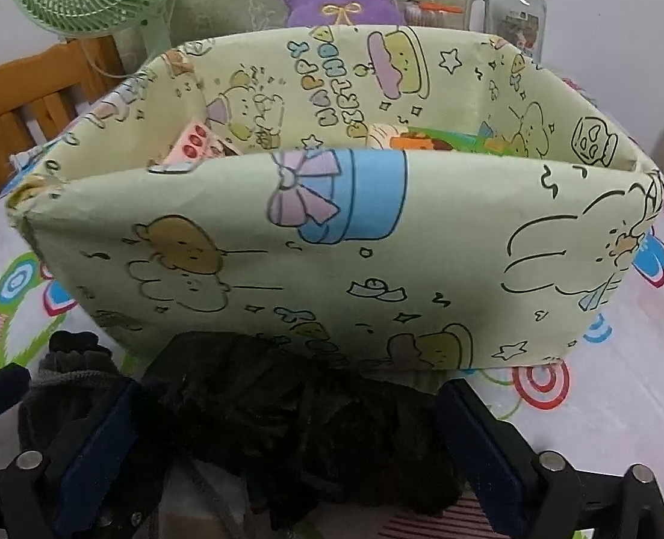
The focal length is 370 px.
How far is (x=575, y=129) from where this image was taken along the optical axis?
109mm

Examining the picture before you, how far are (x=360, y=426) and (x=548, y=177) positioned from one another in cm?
8.4

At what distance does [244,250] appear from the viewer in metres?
0.085

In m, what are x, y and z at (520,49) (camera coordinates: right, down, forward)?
(0.224, -0.251, 0.330)

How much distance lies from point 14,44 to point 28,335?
67.6cm

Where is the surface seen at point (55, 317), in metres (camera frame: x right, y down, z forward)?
(-0.159, 0.027, 0.171)

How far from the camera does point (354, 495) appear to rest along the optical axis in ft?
0.335

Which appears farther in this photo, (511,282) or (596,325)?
(596,325)

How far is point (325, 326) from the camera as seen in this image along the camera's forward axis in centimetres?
11.1

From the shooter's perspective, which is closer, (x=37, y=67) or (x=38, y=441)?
(x=38, y=441)

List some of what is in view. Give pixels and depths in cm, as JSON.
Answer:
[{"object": "socks", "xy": [70, 366], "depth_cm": 11.3}]

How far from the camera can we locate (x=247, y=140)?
21.8 cm

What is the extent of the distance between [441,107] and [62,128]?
699 millimetres

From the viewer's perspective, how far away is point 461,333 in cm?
11.2

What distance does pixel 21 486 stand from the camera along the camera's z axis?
0.046 metres

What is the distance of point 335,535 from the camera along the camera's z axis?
0.341 feet

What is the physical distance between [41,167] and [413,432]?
0.147 metres

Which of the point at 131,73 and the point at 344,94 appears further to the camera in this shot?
the point at 131,73
